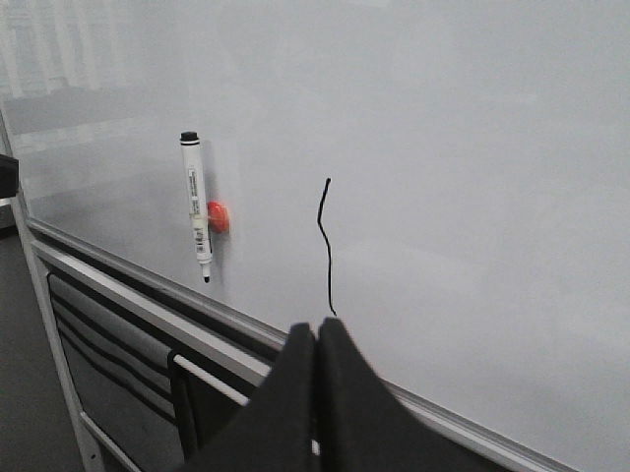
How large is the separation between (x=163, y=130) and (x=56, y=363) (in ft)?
2.17

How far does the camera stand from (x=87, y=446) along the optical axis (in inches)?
39.02

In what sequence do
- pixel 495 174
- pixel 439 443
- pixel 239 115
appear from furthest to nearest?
1. pixel 239 115
2. pixel 495 174
3. pixel 439 443

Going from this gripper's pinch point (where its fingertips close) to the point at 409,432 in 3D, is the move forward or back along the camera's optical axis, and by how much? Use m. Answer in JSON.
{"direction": "back", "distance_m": 0.048}

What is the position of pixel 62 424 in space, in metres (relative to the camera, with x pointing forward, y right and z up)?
(0.972, -0.513, -0.397)

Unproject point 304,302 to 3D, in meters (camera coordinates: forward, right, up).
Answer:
(0.385, -0.011, -0.061)

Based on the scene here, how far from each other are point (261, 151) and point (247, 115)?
29 mm

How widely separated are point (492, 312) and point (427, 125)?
0.11 metres

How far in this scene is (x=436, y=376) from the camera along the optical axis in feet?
1.04

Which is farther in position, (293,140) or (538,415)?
(293,140)

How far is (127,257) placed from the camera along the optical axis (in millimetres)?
592

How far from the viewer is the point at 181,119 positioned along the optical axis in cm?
42.6

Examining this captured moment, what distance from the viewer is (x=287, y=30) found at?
31.8 centimetres

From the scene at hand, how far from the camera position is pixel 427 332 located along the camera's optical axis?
31.0 centimetres

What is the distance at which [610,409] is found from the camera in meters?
0.25

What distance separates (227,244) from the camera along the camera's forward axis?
0.43m

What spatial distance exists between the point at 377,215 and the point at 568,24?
146mm

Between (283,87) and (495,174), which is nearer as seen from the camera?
(495,174)

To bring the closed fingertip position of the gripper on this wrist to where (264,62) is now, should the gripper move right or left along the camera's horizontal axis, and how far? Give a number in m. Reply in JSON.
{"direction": "left", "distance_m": 0.039}

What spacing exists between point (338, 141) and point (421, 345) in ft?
0.48

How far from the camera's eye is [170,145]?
1.478ft

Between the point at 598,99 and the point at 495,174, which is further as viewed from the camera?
the point at 495,174

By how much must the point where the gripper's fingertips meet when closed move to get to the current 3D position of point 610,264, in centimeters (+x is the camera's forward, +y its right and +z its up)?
(11.0, 13.5, 1.4)

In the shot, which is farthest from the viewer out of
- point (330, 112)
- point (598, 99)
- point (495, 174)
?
point (330, 112)

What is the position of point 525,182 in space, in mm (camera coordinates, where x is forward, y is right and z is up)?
(243, 103, 22)

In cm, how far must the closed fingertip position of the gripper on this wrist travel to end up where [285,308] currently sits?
29.0

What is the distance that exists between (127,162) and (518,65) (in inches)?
16.32
